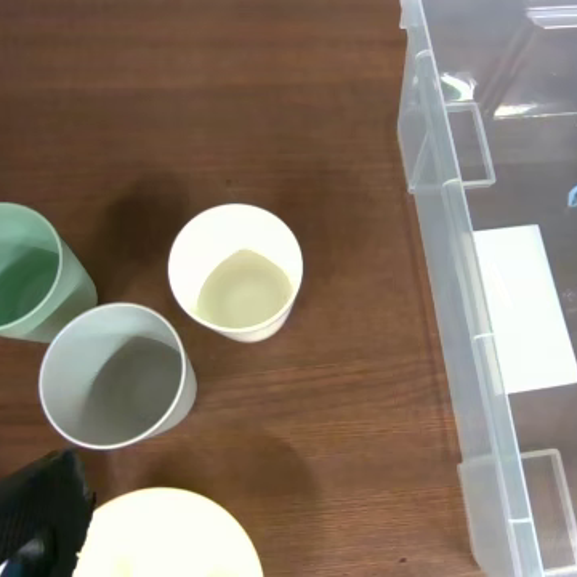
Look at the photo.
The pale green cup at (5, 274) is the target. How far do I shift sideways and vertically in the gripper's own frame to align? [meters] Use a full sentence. Aligning the claw with the pale green cup at (5, 274) in the gripper frame takes 0.227 meters to the left and 0.071 meters down.
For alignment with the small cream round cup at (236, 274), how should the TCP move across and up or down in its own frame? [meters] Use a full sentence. Aligning the claw with the small cream round cup at (236, 274) in the tool frame takes 0.077 meters to the left and 0.082 meters down.
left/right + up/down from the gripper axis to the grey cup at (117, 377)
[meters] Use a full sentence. The alignment correction needed for the grey cup at (117, 377) in the tool frame is 0.151 meters to the left and 0.133 meters down.
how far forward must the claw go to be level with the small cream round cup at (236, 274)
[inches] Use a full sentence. The approach depth from the fingertips to the small cream round cup at (236, 274) is about 10.5 inches.
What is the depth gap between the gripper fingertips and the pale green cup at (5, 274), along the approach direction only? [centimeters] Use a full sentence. The forward offset of the pale green cup at (5, 274) from the gripper's fingertips along the approach axis is 24.5 centimeters.
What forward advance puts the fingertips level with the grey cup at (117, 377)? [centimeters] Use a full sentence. To be level with the grey cup at (117, 377), the gripper must still advance 21.4 centimeters.
